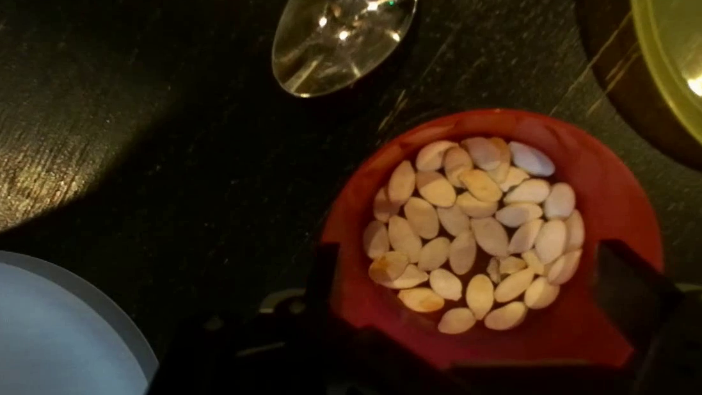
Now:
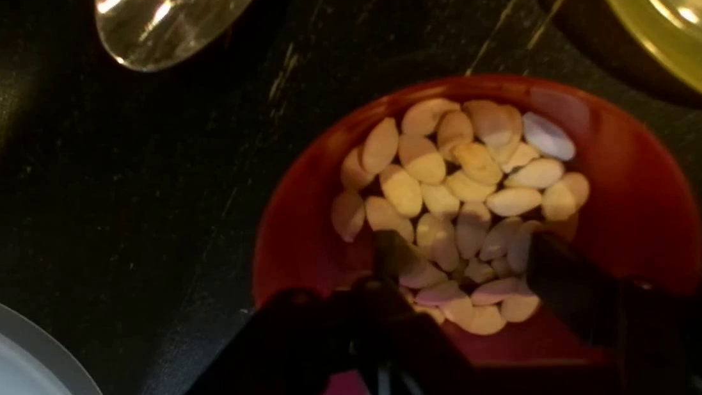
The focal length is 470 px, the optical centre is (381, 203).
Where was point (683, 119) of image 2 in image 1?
[700, 182]
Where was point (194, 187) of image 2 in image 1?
[297, 197]
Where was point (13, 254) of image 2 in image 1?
[120, 241]
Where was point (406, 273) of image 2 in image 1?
moved
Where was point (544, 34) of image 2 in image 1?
[599, 105]
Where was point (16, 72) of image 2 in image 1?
[171, 87]
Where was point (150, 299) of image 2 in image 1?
[234, 293]
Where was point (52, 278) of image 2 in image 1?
[149, 266]
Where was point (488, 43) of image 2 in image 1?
[557, 108]
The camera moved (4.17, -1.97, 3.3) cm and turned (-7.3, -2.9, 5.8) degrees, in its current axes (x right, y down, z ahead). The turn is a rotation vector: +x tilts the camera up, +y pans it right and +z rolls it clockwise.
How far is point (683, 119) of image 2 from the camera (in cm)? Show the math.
Same point in image 1: (700, 182)
Lens distortion: small
With the camera's turn undone = (700, 182) rotated by (7.3, 2.9, -5.8) degrees = (735, 84)
Shift in x = 735 - 683 = 52 px
Pixels from centre = 735 - 381 = 354 px
Depth = (focal length * move right - pixels from centre * move ahead) / shift = (470 * 4.17 - 354 * 3.3) / 52 = (1959.9 - 1168.2) / 52 = 791.7 / 52 = 15.2 cm
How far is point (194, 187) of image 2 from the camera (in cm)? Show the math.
Same point in image 1: (297, 197)
Lens distortion: small
With the camera's turn undone = (297, 197) rotated by (7.3, 2.9, -5.8) degrees = (318, 144)
Shift in x = 318 - 194 = 124 px
Pixels from centre = 318 - 381 = -63 px
Depth = (focal length * move right - pixels from centre * move ahead) / shift = (470 * 4.17 - (-63) * 3.3) / 124 = (1959.9 - (-207.9)) / 124 = 2167.8 / 124 = 17.5 cm
